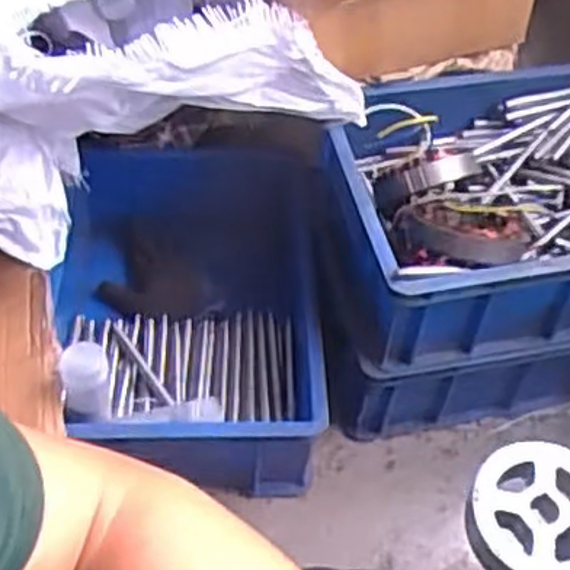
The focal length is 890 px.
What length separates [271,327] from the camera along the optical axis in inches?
42.20

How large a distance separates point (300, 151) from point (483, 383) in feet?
1.21

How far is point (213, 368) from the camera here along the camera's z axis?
3.464ft

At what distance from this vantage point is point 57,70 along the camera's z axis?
0.81 meters

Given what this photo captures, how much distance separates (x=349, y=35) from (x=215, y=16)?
195 millimetres

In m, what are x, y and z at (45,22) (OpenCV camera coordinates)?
(-0.246, -0.270, 0.895)

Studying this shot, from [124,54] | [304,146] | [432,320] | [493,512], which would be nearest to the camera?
[493,512]

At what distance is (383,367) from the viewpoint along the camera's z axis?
943 millimetres

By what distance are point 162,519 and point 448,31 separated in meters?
0.77

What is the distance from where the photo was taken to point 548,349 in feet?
3.28

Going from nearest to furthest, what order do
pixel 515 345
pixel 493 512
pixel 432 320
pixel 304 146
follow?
pixel 493 512
pixel 432 320
pixel 515 345
pixel 304 146

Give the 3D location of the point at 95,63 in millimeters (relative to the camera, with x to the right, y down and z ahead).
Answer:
(-174, -204, 800)

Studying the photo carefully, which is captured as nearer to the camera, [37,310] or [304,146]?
[37,310]

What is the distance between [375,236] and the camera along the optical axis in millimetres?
872

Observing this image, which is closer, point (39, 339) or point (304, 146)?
point (39, 339)

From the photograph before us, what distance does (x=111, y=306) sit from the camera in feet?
3.67

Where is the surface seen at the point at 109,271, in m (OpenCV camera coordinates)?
(-0.231, -0.020, 1.184)

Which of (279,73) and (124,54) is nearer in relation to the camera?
(124,54)

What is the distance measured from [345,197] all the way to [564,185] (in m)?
0.29

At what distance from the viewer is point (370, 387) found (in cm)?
96.3

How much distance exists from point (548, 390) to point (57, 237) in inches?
23.10

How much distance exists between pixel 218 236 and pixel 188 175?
0.09m

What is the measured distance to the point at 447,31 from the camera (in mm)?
1016
